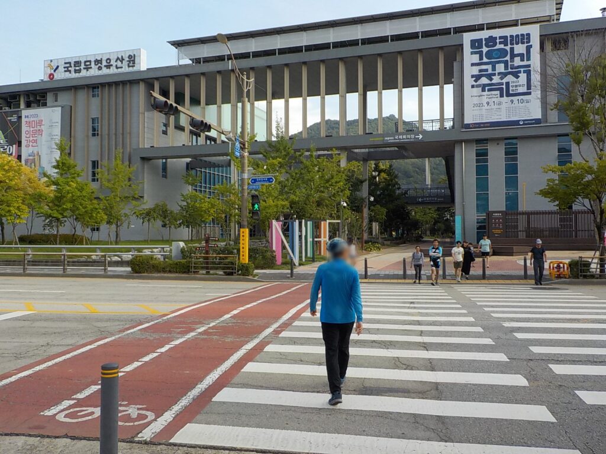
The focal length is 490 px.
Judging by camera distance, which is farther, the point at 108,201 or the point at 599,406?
the point at 108,201

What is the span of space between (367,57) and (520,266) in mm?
26548

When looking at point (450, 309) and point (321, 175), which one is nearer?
point (450, 309)

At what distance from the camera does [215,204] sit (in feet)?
99.5

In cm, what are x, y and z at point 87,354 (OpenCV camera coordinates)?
(-354, 211, 807)

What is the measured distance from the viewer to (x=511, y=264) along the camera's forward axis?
2836 cm

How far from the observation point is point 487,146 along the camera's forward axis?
136 ft

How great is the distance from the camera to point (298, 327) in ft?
33.4

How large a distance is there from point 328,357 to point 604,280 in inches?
699

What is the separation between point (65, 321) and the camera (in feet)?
36.8

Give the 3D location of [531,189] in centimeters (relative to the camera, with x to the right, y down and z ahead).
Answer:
(1893, -311, 4053)

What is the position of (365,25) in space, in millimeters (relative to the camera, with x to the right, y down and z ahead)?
(5864, -18926, 46000)

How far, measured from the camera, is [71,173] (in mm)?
35594

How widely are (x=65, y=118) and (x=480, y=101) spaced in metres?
42.2

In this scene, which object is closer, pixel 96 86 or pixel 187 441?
pixel 187 441

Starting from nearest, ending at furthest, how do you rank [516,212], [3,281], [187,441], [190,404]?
[187,441], [190,404], [3,281], [516,212]

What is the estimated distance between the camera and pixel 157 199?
177 feet

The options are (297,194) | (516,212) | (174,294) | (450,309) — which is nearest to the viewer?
(450,309)

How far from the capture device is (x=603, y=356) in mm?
7656

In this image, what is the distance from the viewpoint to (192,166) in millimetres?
59000

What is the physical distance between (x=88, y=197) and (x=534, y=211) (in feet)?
110

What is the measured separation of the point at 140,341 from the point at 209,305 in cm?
464

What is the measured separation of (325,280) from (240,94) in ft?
168
